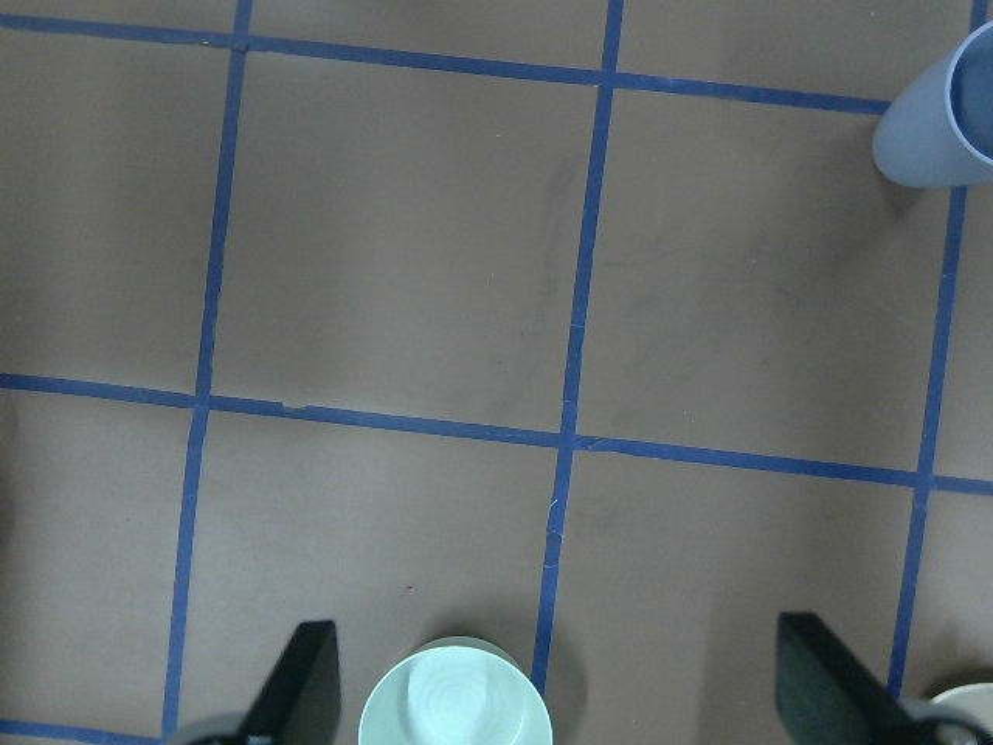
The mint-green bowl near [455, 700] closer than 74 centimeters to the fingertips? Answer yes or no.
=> Yes
